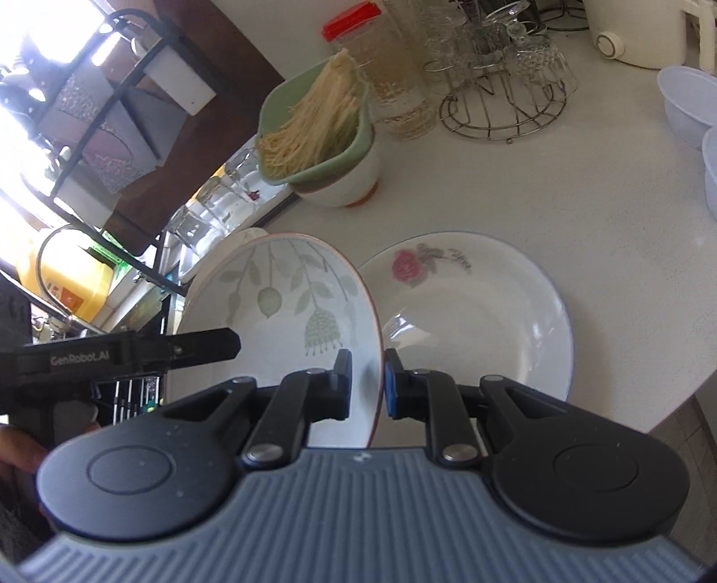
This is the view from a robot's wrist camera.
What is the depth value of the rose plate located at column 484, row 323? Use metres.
0.235 m.
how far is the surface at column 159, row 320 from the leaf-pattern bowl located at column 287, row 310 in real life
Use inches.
19.2 in.
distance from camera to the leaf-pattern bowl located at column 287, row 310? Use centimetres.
19.9 cm.
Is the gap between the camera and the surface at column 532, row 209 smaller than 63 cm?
Yep.
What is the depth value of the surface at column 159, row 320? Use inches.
21.3 in.
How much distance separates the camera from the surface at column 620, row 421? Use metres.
0.154 m.
